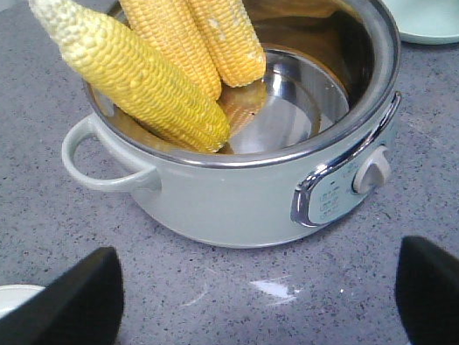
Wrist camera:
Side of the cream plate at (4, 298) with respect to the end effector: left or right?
To grasp the cream plate at (4, 298), the jaws have to slide left.
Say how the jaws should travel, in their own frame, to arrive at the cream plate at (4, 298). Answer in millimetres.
The hand-frame displacement from the fingertips to the cream plate at (4, 298) is 191mm to the left, 146mm down and 172mm forward.
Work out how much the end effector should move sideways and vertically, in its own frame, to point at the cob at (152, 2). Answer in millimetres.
The in-plane displacement from the gripper axis to the cob at (152, 2) amounts to 77mm to the left and 63mm up.
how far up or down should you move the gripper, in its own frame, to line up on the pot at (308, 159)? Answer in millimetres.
The up/down offset of the pot at (308, 159) from the tool axis, in the gripper frame, is 26mm down.
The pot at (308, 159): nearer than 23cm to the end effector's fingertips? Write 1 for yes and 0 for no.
1
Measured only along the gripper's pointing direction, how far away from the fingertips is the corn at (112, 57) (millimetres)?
The along-axis distance from the fingertips to the corn at (112, 57) works out to 161mm.
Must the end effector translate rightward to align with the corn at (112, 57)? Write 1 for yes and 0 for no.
0
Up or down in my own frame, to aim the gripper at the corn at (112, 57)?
To aim directly at the corn at (112, 57), the end effector must shift, in its own frame, up.
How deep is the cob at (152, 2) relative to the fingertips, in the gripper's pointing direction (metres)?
Counting only the direction the gripper points, the cob at (152, 2) is ahead of the jaw tips by 0.253m.
